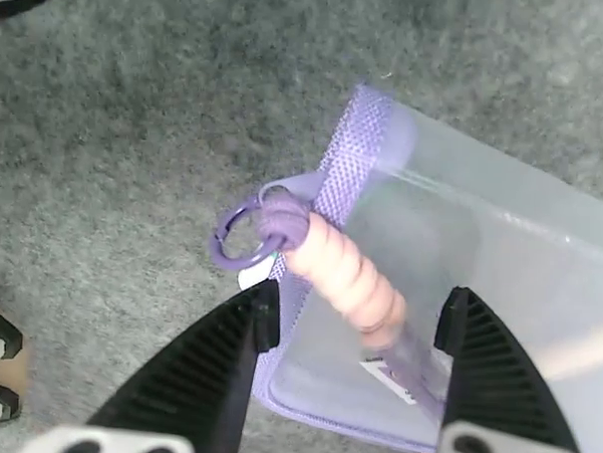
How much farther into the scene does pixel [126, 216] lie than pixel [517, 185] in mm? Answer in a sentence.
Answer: It's 33 millimeters deeper.
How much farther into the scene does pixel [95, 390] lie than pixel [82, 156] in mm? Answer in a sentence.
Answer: It's 70 millimeters deeper.
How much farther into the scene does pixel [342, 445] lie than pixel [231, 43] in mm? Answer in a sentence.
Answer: It's 91 millimeters deeper.
